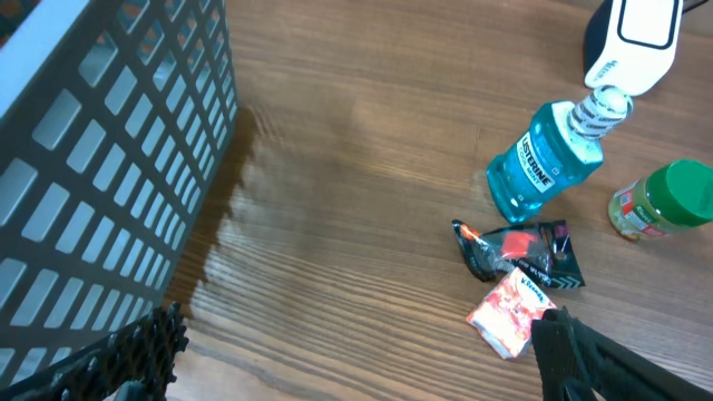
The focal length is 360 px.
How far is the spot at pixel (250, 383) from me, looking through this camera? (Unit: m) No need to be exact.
0.33 m
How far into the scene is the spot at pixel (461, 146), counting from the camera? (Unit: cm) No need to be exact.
45 cm
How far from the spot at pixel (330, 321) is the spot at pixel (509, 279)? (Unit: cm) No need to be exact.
18 cm
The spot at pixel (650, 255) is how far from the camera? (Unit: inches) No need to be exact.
16 in
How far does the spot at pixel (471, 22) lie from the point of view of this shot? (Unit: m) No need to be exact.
0.54 m
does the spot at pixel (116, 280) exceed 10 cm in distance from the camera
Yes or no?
yes
